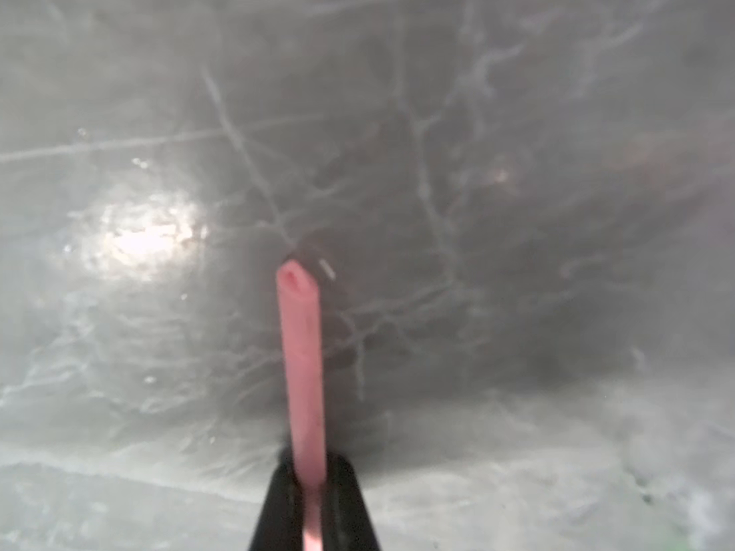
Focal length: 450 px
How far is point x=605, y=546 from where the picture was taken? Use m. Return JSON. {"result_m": 0.121}
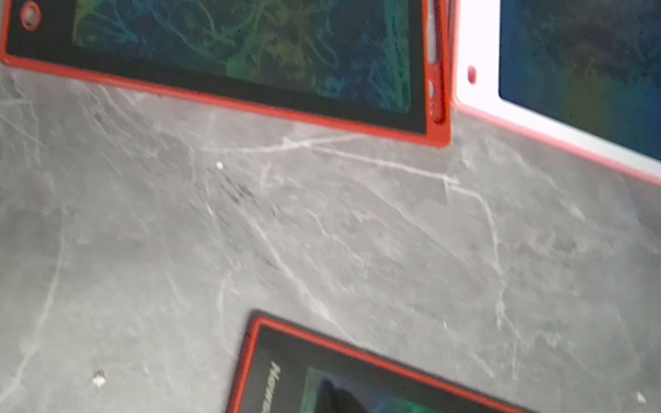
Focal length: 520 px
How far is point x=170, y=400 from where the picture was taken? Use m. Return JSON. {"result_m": 0.206}
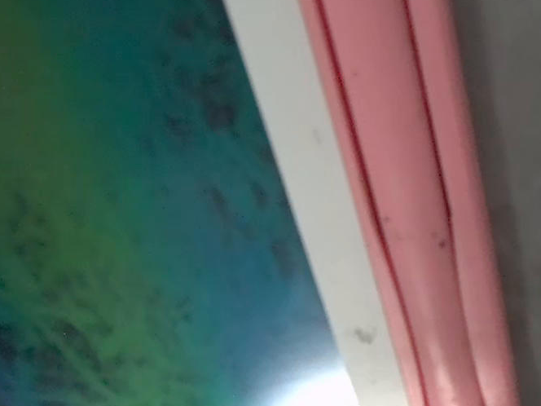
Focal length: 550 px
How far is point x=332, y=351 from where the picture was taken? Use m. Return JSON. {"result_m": 0.081}
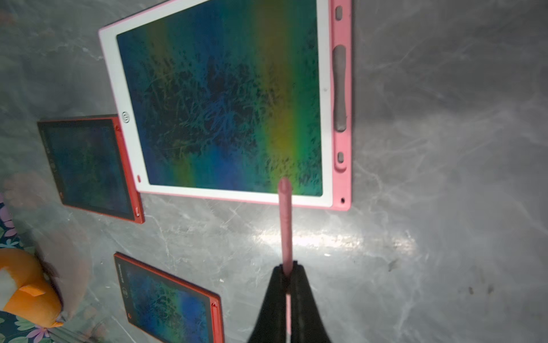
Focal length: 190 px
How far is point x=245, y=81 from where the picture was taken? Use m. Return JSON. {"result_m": 0.178}
